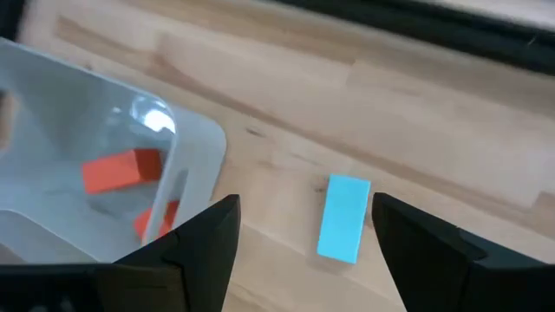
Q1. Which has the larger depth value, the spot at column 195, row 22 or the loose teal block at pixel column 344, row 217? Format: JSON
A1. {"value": "spot at column 195, row 22"}

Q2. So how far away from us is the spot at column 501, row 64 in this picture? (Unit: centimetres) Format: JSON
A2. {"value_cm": 18.9}

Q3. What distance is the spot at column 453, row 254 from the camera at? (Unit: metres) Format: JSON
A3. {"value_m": 0.062}

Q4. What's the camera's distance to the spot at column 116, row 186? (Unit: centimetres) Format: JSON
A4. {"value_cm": 24.7}

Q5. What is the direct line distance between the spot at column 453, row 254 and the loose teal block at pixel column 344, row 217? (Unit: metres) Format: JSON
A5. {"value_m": 0.146}

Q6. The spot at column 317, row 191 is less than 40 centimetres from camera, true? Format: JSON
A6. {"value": true}

